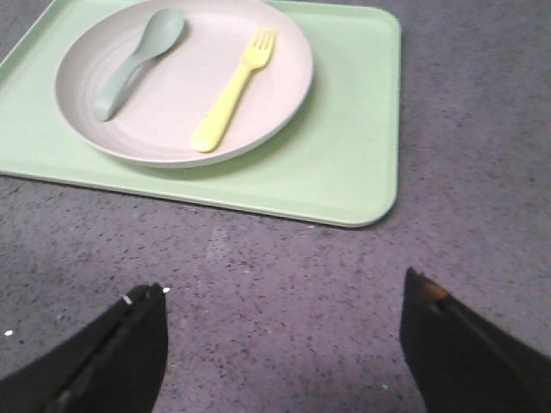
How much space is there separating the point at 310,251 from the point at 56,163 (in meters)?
0.223

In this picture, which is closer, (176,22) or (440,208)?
(440,208)

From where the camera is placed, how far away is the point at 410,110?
374mm

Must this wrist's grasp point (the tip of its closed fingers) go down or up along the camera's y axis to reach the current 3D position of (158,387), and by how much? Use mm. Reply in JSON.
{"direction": "down", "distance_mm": 18}

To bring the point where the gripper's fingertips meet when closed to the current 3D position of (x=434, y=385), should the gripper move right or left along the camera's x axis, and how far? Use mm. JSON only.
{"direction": "right", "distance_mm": 33}

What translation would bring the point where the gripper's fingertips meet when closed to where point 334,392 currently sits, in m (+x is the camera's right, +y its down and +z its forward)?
(0.033, 0.083, 0.134)

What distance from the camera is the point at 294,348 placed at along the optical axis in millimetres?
265

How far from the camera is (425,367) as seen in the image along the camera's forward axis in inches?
3.93

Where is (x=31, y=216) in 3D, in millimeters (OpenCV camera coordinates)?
(-185, 15, 328)

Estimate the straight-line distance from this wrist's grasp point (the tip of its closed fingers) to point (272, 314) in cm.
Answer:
16.8

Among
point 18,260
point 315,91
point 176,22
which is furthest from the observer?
point 176,22

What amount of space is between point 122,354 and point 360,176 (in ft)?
0.882

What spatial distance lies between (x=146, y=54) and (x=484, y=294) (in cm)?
35.8

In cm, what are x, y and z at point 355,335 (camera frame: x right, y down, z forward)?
(5.2, 8.7, 26.8)

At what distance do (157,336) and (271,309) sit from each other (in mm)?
178

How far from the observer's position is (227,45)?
434 mm

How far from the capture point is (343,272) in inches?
11.49

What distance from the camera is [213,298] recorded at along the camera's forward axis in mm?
285

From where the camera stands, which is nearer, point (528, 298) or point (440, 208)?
point (528, 298)

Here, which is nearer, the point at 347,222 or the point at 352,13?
the point at 347,222

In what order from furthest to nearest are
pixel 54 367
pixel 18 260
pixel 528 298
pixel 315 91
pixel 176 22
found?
pixel 176 22 > pixel 315 91 > pixel 18 260 > pixel 528 298 > pixel 54 367

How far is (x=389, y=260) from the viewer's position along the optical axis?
29.6cm

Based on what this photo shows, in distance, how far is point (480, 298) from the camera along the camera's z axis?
0.279 m

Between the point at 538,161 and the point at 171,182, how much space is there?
29.1 cm

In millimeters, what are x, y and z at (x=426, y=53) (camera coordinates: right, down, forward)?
(150, -139, 416)

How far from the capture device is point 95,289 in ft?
0.961

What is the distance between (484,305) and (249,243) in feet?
0.528
